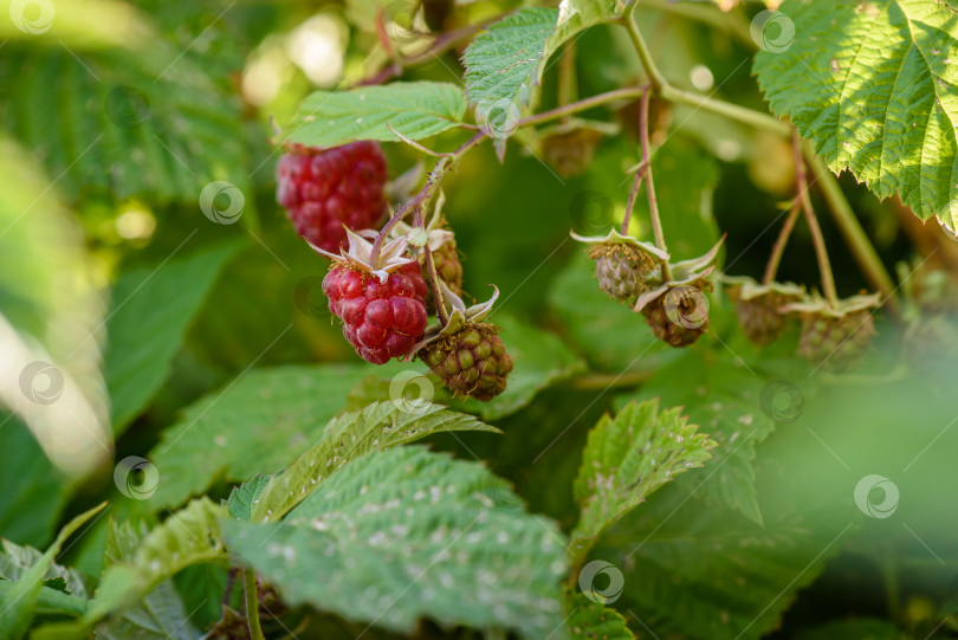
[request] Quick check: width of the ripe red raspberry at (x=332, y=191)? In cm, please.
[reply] 1.9
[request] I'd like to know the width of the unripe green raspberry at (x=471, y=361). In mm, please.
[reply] 15
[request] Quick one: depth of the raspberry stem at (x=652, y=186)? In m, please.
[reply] 0.199
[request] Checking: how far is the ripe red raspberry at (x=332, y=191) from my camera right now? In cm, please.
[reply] 21.3
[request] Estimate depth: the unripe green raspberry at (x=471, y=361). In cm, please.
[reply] 18.1
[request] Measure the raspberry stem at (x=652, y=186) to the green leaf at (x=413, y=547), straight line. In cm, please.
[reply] 8.3
